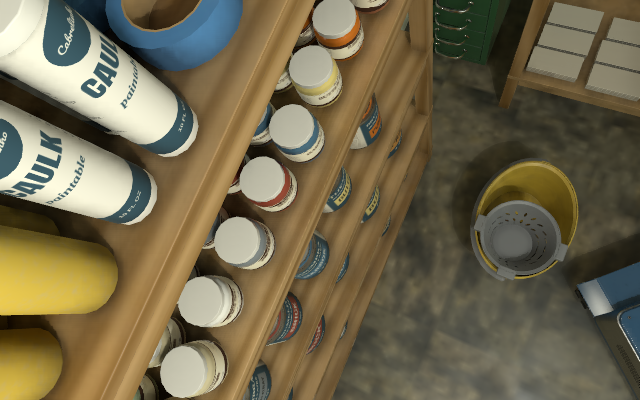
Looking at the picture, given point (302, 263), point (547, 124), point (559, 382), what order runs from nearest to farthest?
1. point (302, 263)
2. point (559, 382)
3. point (547, 124)

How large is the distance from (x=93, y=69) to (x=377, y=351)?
1.547 metres

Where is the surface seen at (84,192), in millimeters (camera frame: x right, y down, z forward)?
(-155, -5, 299)

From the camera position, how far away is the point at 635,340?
1.227 metres

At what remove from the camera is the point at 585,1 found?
58.68 inches

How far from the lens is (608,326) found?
1.330 metres

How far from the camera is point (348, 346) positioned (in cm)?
156.8

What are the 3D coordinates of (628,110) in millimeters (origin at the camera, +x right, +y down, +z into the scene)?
(961, -279, 1410)

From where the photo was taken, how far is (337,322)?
125.0 cm

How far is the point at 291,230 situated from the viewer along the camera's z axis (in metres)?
0.654

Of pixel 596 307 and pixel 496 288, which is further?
pixel 496 288

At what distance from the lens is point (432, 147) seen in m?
1.669

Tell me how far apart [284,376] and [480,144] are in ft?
3.929

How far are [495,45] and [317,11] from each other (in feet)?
4.537

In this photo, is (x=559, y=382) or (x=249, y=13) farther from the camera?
(x=559, y=382)

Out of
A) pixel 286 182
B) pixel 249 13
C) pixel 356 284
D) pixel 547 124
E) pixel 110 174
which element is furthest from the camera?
pixel 547 124

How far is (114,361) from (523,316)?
1.502m

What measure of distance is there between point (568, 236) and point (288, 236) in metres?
1.045

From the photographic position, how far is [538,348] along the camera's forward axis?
1.519m

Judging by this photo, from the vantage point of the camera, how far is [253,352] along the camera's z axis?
63.0cm

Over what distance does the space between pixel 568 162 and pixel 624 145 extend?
0.192m

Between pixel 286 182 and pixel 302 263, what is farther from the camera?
pixel 302 263

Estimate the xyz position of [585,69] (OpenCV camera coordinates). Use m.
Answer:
(0.845, -0.415, 1.442)
